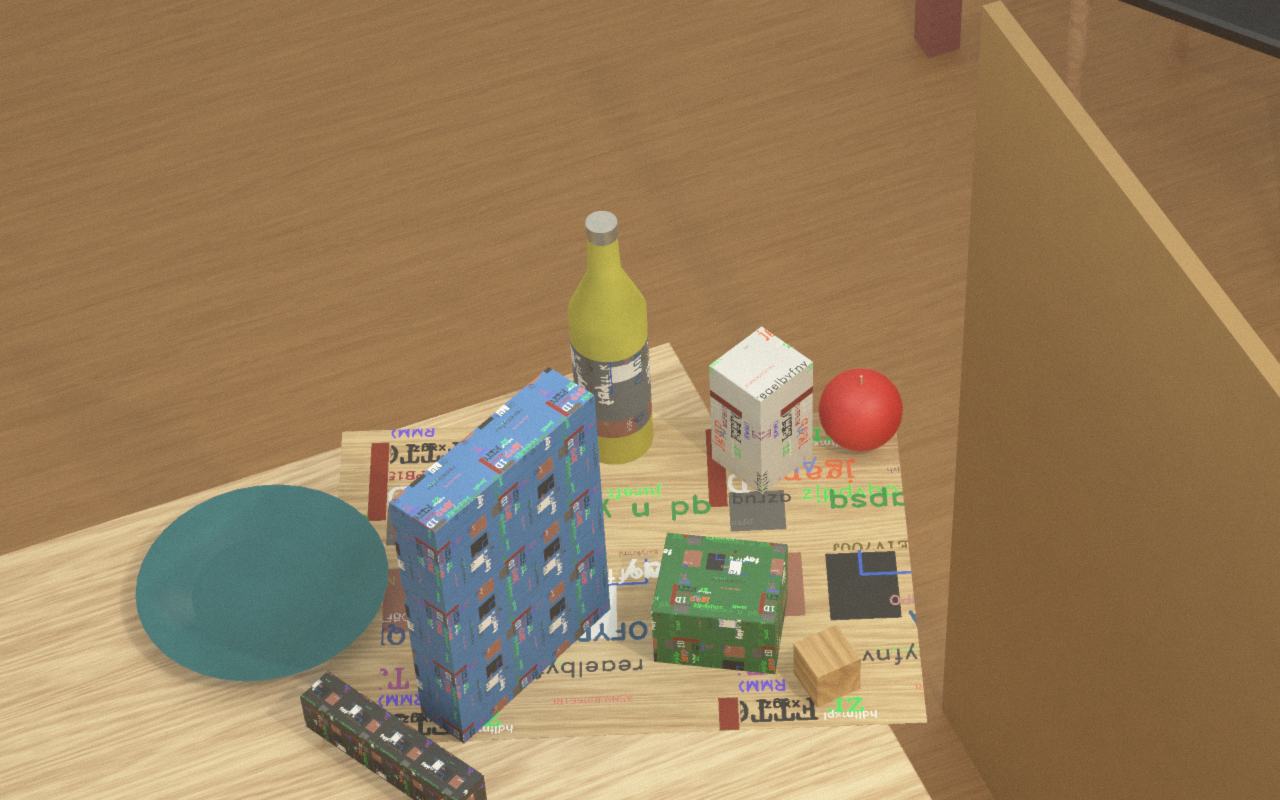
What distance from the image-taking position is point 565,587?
2.774 m

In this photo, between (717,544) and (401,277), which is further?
(401,277)

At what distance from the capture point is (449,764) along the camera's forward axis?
269.4 centimetres

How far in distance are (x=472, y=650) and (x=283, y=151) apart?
2.016m

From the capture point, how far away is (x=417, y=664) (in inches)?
107.52

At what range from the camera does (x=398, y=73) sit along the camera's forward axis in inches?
184.54

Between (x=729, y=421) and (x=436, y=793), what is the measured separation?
1.613 ft

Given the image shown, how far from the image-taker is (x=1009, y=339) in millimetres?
3171

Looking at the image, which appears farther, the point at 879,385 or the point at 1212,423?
the point at 879,385

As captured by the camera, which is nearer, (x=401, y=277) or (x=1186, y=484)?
(x=1186, y=484)

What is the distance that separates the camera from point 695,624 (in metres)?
2.770

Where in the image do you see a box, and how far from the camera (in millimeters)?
[503, 553], 2653 millimeters

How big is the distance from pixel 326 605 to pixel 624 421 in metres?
0.344

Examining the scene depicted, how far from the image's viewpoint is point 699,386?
4.208 metres

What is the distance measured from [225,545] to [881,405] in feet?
2.165

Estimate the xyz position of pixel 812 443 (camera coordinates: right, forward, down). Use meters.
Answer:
(0.172, 2.977, 0.043)

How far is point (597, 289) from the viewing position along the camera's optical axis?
2.838 m

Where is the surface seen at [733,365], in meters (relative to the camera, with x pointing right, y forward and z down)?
(0.090, 2.890, -0.033)
